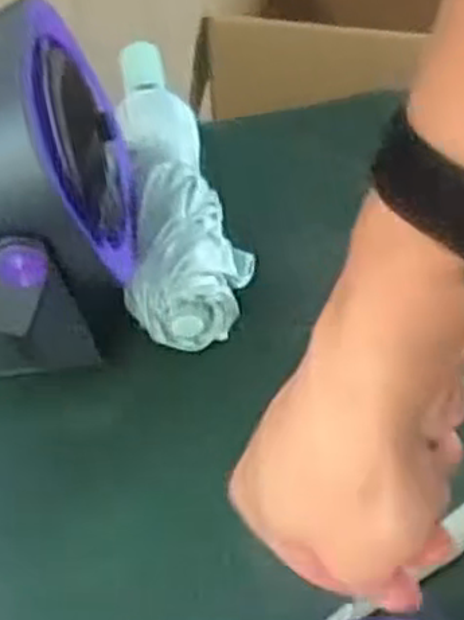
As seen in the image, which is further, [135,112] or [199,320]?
[135,112]

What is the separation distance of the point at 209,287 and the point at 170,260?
0.03m

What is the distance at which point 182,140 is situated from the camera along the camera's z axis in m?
0.62

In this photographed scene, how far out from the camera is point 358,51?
1260 mm

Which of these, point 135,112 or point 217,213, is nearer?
point 217,213

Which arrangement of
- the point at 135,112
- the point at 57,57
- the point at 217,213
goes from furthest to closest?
the point at 135,112
the point at 217,213
the point at 57,57

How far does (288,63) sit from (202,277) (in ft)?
2.62

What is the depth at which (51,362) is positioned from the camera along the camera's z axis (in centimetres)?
56.0

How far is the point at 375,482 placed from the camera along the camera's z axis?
0.932ft

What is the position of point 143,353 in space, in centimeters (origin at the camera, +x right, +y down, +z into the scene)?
(-5.6, 2.7, 56.9)

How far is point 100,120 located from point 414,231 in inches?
13.23

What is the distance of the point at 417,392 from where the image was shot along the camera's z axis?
27.5 cm

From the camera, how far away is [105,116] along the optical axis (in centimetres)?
55.4

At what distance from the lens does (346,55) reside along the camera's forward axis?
1264 mm

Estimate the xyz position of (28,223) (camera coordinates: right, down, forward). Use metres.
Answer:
(-0.114, -0.048, 0.505)

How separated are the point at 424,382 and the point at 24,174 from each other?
0.29 m

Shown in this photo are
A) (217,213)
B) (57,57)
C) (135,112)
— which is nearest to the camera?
(57,57)

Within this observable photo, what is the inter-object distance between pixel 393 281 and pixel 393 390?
35 mm

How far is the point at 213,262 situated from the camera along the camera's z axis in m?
0.56

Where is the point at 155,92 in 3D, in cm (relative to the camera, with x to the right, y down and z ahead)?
(-5.7, -16.0, 66.9)

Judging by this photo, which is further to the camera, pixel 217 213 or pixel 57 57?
pixel 217 213

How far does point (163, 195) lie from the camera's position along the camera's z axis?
57.7 cm

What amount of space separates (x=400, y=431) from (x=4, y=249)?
262 mm
